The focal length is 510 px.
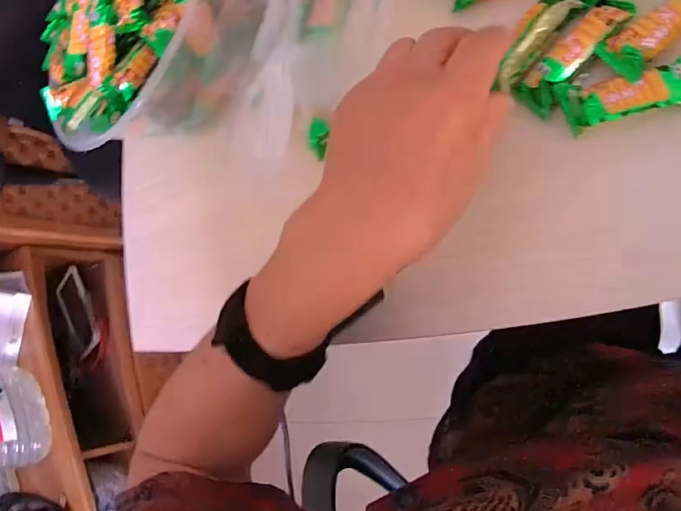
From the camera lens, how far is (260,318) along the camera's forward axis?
245 millimetres

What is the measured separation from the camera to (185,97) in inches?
15.05

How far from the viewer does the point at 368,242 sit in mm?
227

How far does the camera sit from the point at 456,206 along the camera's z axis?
0.222 m

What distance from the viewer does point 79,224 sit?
1107 millimetres

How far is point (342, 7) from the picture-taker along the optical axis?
0.339 m

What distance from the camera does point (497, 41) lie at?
8.84 inches

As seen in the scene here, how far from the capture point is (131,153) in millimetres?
491
